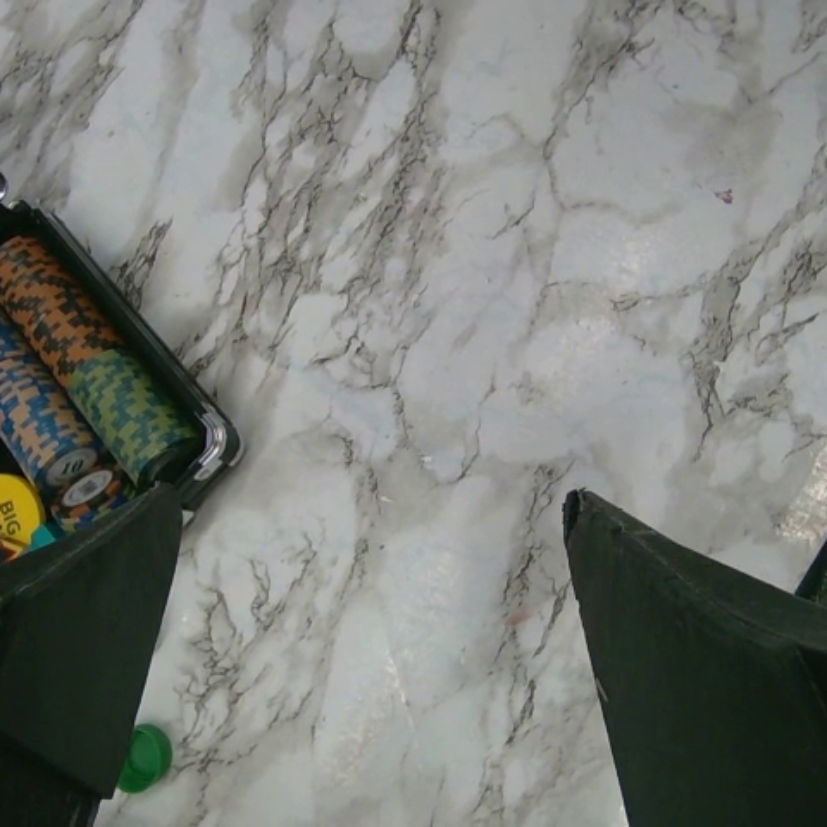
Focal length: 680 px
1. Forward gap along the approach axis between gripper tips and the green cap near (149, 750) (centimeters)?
0.7 centimeters
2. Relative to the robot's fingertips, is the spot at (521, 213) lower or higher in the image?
higher
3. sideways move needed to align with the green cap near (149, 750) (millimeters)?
119 millimeters to the left
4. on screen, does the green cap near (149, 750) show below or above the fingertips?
below
